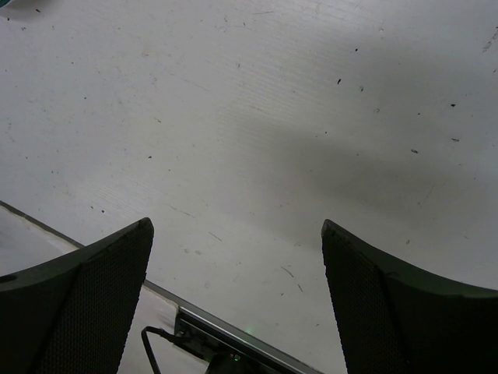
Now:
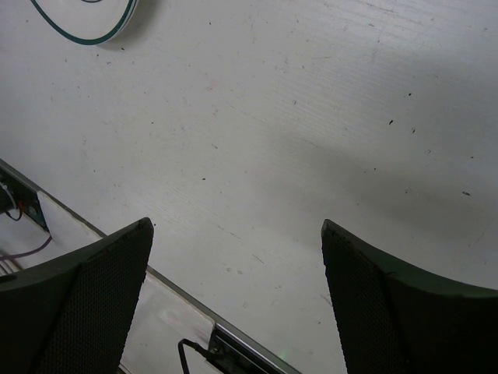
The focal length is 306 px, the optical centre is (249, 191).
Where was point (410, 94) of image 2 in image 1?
[357, 50]
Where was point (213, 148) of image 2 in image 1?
[156, 122]
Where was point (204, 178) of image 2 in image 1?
[150, 156]
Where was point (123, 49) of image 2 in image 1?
[38, 11]
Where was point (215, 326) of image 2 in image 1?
[179, 310]
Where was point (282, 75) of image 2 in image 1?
[223, 34]
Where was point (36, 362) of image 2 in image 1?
on the gripper
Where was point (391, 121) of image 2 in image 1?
[339, 80]
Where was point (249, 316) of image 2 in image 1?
[212, 296]
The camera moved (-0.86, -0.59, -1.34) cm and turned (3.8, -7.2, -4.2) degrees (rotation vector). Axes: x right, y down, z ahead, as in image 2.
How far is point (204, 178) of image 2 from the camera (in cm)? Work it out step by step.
Match in image 1: (150, 156)
Lens distortion: small
Corrected for the turn = (150, 156) rotated by (-3.8, 7.2, 4.2) degrees = (193, 172)
Disparity in x = 193 - 204 = -11 px
Pixels from centre = 193 - 249 = -56 px
Depth = (focal length * move right - pixels from centre * move ahead) / disparity = (306 * (-0.86) - (-56) * (-1.34)) / (-11) = (-263.16 - 75.04) / (-11) = -338.2 / (-11) = 30.7 cm
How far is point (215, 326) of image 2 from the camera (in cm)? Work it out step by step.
Match in image 1: (179, 310)
Lens distortion: small
Corrected for the turn = (179, 310) rotated by (-3.8, 7.2, 4.2) degrees = (208, 327)
Disparity in x = 208 - 215 = -7 px, too small to triangulate
Estimated depth ~ 43.4 cm
